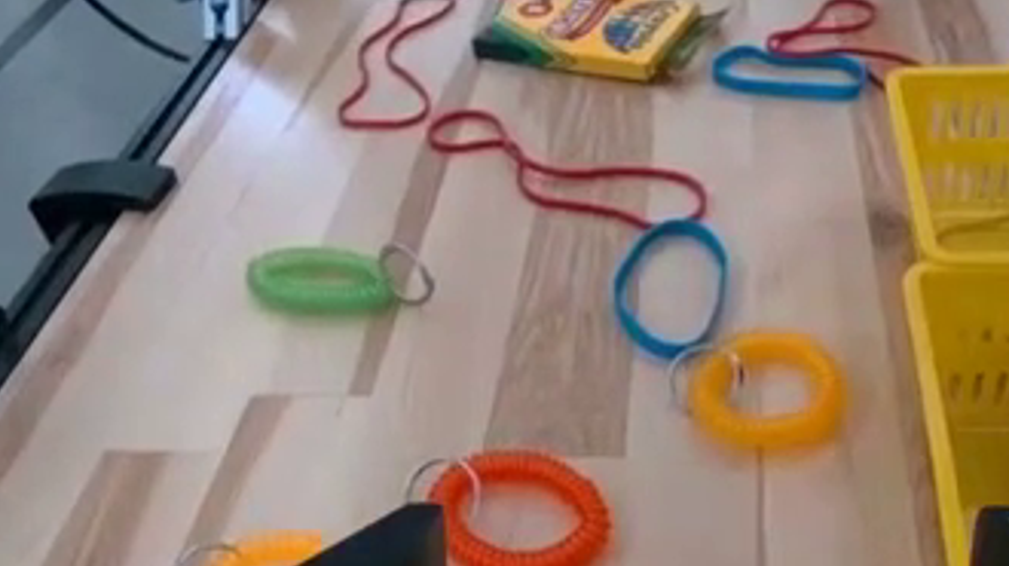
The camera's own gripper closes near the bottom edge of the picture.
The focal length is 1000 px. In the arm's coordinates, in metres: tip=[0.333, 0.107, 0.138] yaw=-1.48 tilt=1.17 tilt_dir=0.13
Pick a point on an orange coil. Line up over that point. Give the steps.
Orange coil: pixel (509, 466)
Going straight down, the gripper lands: below the image
Gap right in the image: about -0.057 m
Gap up in the image: about 0.138 m
Image right, in the arm's axes = (cos(yaw), sin(yaw)) = (cos(-1.48), sin(-1.48)) = (0.091, -0.996)
Image up, in the arm's axes = (-sin(yaw), cos(yaw)) = (0.996, 0.091)
Move = gap right * image right + gap up * image up = -0.057 * (0.091, -0.996) + 0.138 * (0.996, 0.091) = (0.132, 0.069) m
Target = tip + move = (0.333, 0.107) + (0.132, 0.069) = (0.465, 0.176) m
Length of the move = sqrt(0.132^2 + 0.069^2) = 0.149 m
Lined up to begin with (within 0.02 m)? 0.149 >= 0.02, so no
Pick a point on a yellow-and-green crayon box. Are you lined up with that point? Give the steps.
Yellow-and-green crayon box: pixel (564, 29)
Going straight down, the gripper lands: below the image
Gap right in the image: about -0.048 m
Gap up in the image: about 0.410 m
Image right, in the arm's axes = (cos(yaw), sin(yaw)) = (cos(-1.48), sin(-1.48)) = (0.091, -0.996)
Image up, in the arm's axes = (-sin(yaw), cos(yaw)) = (0.996, 0.091)
Move = gap right * image right + gap up * image up = -0.048 * (0.091, -0.996) + 0.410 * (0.996, 0.091) = (0.404, 0.085) m
Target = tip + move = (0.333, 0.107) + (0.404, 0.085) = (0.737, 0.192) m
Length of the move = sqrt(0.404^2 + 0.085^2) = 0.413 m
Lined up (within 0.02 m)? 0.413 >= 0.02, so no
